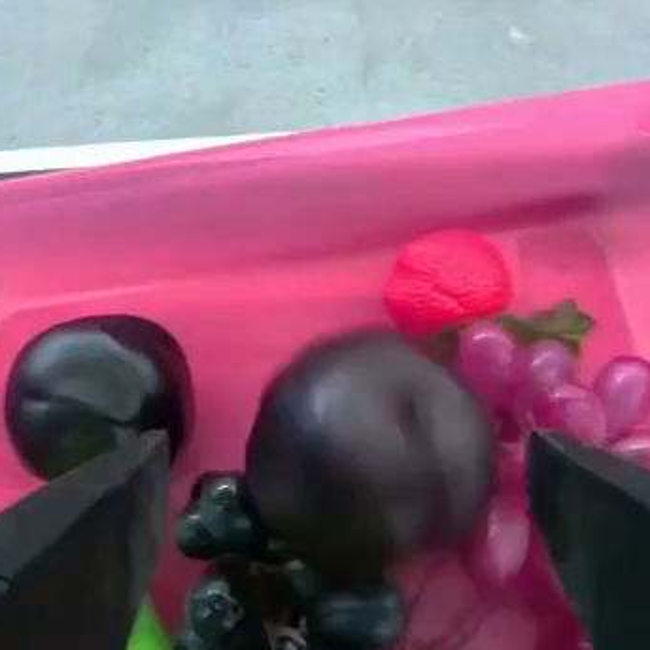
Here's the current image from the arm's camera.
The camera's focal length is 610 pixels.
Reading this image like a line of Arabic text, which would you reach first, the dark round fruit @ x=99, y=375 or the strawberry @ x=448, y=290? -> the strawberry
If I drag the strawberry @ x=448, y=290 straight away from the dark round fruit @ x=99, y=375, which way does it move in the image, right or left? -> right
